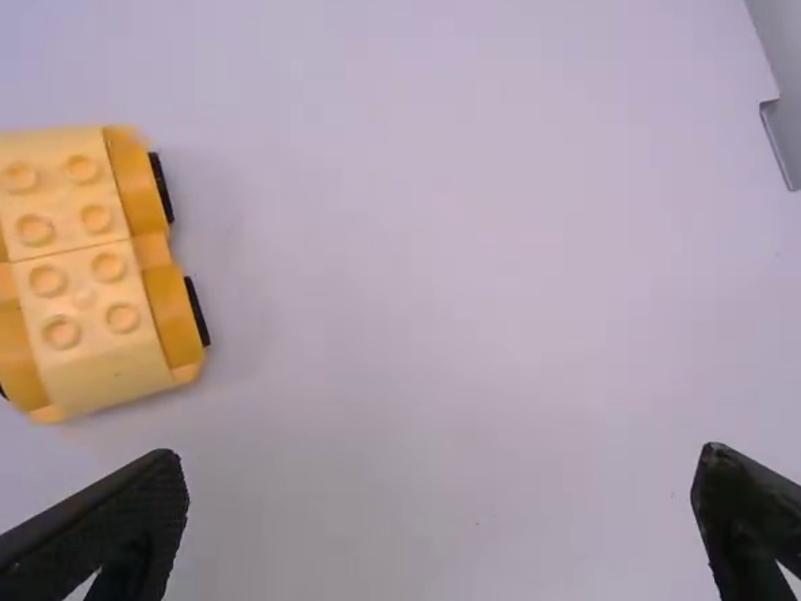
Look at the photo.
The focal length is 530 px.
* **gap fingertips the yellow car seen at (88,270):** 0.128 m.
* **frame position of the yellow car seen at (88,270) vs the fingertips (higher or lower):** Higher.
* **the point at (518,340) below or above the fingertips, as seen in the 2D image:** Above.
